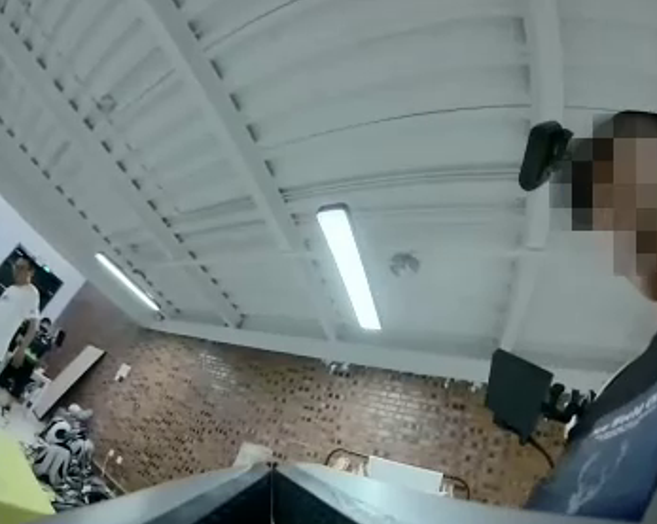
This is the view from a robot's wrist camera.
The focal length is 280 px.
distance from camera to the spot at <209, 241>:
286.9 cm.
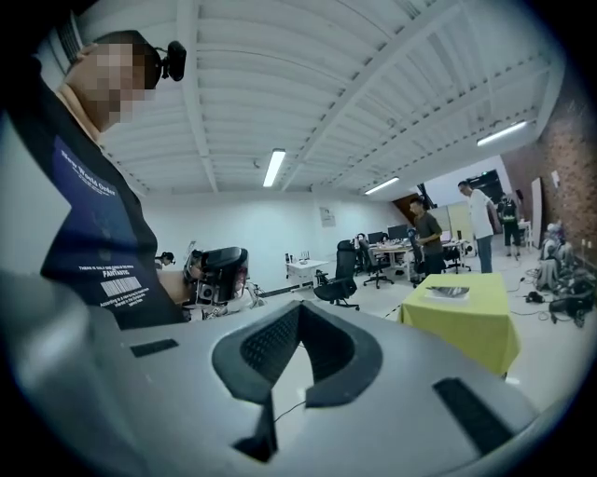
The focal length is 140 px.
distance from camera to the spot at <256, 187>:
357.5 cm.
